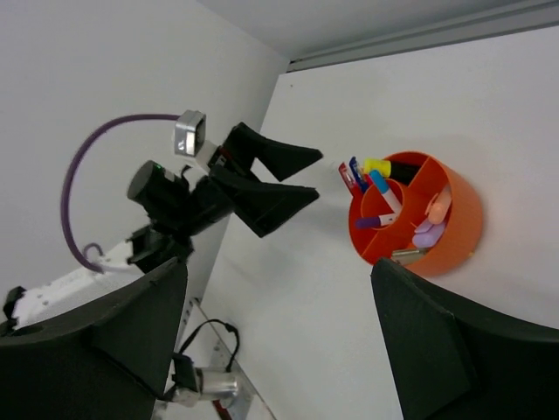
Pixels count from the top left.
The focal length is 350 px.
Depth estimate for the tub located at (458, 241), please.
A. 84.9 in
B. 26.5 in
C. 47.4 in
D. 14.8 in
D
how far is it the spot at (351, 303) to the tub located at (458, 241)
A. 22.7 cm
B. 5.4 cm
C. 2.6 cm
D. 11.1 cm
A
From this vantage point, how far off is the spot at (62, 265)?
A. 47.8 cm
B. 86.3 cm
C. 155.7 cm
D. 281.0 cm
B
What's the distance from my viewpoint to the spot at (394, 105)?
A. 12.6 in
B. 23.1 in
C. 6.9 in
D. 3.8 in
B
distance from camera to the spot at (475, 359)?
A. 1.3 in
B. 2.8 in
B
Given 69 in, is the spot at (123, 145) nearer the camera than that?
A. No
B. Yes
B
